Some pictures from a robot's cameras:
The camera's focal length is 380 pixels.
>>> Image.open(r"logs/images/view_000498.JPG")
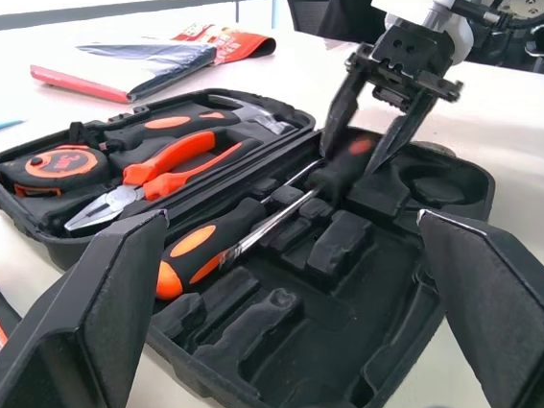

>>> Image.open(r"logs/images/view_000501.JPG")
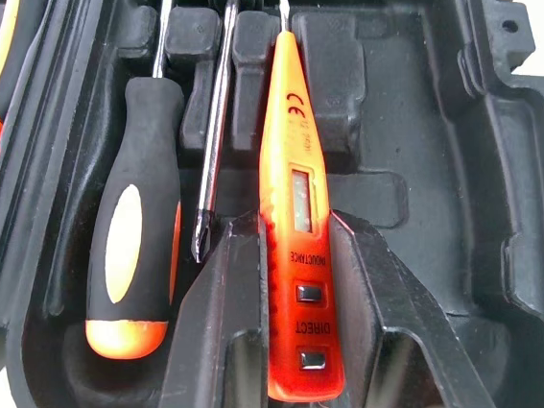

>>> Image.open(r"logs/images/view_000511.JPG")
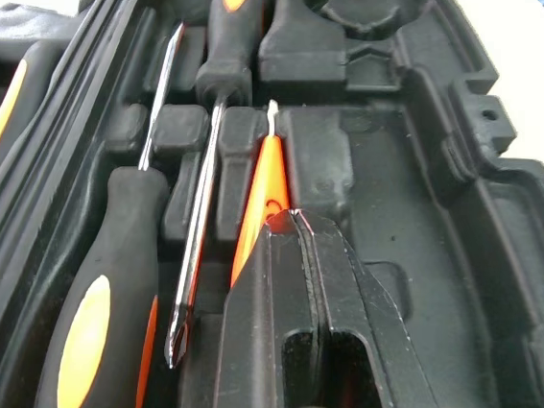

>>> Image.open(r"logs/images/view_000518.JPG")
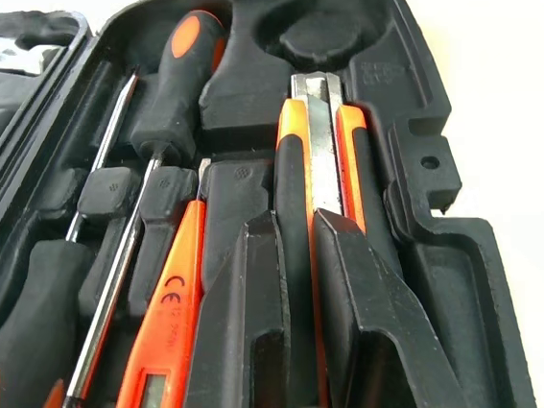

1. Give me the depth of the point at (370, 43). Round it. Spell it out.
Sixteen centimetres.
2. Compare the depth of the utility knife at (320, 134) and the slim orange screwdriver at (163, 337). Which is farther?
The utility knife.
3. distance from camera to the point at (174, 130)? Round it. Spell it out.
Thirteen centimetres.
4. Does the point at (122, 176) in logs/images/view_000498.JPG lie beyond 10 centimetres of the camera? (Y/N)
Y.
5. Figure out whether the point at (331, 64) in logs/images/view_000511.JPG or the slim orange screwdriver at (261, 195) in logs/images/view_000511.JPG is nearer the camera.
The slim orange screwdriver at (261, 195) in logs/images/view_000511.JPG.
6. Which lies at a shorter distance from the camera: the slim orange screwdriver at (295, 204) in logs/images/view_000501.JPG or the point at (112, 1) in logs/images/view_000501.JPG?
The slim orange screwdriver at (295, 204) in logs/images/view_000501.JPG.
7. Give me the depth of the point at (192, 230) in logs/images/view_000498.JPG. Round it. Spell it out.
Twenty centimetres.
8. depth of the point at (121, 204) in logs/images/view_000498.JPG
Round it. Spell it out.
Twenty-two centimetres.
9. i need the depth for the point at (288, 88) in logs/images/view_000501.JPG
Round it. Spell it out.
Eleven centimetres.
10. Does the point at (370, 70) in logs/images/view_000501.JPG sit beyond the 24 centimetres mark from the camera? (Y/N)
N.
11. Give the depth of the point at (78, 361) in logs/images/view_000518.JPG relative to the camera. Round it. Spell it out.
Ten centimetres.
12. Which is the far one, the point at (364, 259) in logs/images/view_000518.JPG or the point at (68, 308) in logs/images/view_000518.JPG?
The point at (68, 308) in logs/images/view_000518.JPG.
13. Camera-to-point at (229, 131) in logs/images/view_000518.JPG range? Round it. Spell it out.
Fourteen centimetres.
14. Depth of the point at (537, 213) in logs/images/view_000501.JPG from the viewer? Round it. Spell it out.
Ten centimetres.
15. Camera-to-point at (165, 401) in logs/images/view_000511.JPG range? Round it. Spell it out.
Nine centimetres.
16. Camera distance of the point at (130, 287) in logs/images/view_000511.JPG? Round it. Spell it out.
Nine centimetres.
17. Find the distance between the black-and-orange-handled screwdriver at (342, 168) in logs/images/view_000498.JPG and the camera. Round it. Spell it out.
Twenty-seven centimetres.
